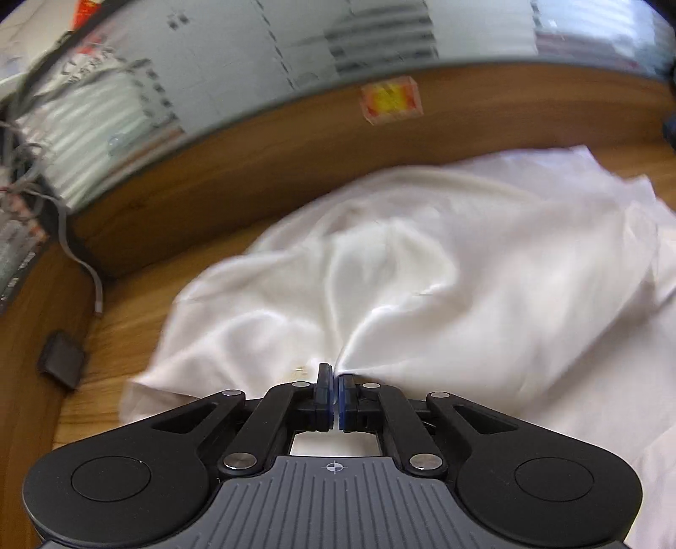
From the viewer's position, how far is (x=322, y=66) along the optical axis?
9.98 inches

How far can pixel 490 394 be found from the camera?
0.440 feet

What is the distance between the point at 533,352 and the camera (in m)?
0.14

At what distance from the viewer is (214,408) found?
7.9 centimetres

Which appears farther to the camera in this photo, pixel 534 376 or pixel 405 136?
pixel 405 136

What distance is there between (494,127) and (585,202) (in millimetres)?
141

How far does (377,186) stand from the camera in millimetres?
280

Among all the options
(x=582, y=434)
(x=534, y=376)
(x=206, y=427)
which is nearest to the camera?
(x=206, y=427)

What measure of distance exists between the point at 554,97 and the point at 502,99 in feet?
0.24

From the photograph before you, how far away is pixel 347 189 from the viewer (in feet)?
0.94

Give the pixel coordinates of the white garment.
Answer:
(443,270)

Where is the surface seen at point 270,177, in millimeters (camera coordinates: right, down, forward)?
(-68, -116, 308)

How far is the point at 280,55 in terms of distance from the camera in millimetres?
248

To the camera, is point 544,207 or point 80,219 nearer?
point 544,207

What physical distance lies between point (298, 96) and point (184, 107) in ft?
0.43

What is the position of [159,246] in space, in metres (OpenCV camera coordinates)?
(-0.210, -0.052, 0.332)

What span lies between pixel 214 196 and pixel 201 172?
0.03 meters

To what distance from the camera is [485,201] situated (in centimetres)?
22.6
